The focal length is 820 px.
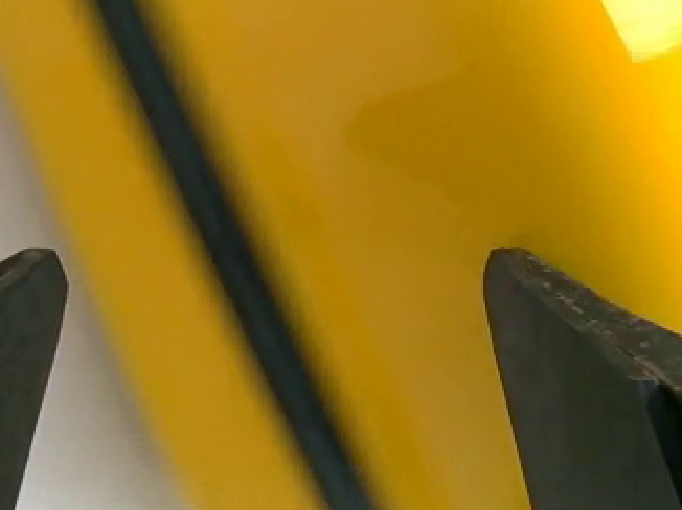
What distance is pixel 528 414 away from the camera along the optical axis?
0.421ft

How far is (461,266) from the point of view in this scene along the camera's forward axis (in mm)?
155

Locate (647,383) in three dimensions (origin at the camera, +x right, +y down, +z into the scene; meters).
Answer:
(0.031, 0.013, 0.085)

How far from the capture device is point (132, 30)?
0.152m

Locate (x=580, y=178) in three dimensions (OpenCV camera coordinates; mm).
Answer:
(40, -13, 138)

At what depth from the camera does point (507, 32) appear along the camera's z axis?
0.445ft

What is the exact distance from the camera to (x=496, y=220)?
14.8 cm

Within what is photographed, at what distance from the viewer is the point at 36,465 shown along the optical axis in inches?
9.71

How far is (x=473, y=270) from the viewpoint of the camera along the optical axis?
0.505ft

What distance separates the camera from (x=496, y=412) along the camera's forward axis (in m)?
0.162

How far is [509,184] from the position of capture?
145 mm

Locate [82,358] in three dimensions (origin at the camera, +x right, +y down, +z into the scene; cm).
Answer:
(-8.4, 3.3, 26.4)
